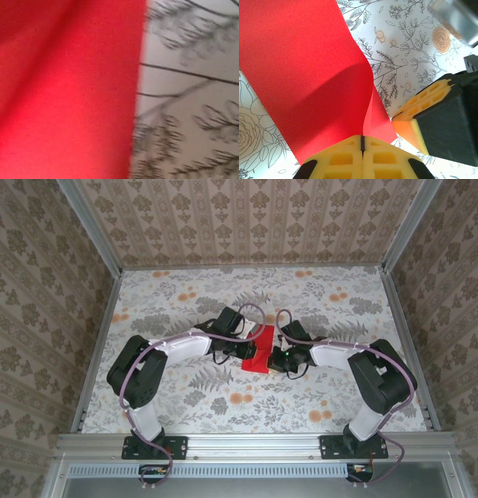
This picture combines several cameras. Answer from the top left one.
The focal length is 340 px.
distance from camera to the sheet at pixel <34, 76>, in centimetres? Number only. 9.9
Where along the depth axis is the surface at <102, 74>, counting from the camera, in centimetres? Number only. 8.9
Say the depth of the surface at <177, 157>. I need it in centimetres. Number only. 8.7
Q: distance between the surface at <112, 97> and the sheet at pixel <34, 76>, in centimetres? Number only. 2.6
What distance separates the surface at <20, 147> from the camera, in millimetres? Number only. 109
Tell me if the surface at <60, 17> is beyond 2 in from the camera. Yes.
